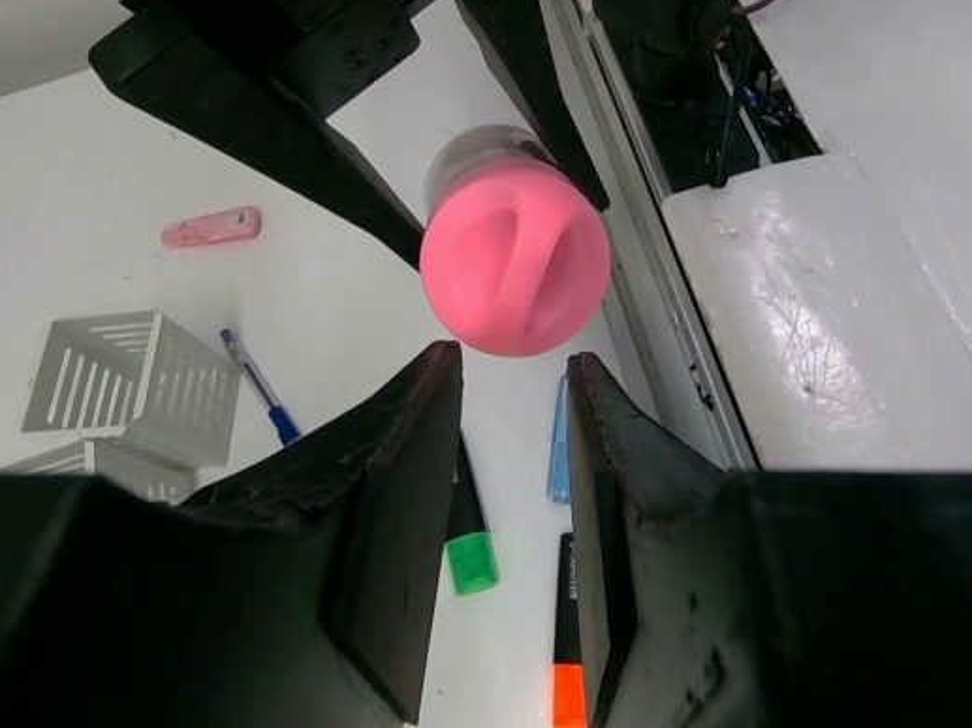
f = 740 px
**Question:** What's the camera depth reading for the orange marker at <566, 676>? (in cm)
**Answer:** Approx. 41.4 cm.

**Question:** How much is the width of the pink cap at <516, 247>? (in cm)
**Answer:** Approx. 4.3 cm.

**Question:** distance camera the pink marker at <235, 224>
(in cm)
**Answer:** Approx. 60.1 cm.

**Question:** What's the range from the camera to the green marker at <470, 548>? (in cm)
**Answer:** Approx. 45.1 cm.

